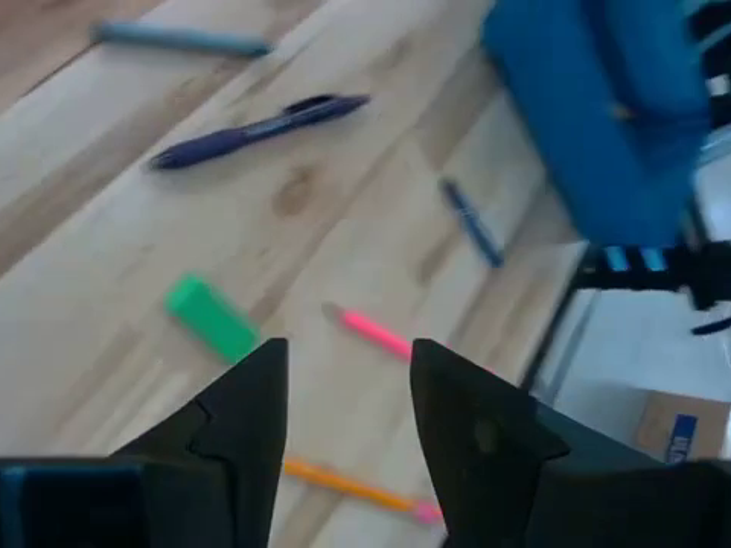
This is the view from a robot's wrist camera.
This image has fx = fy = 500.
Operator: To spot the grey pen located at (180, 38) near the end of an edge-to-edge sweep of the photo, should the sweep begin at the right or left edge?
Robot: right
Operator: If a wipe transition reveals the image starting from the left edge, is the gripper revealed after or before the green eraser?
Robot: after
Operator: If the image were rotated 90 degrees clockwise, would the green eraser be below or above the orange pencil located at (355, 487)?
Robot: above
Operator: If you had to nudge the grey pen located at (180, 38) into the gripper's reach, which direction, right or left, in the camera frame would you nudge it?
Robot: right
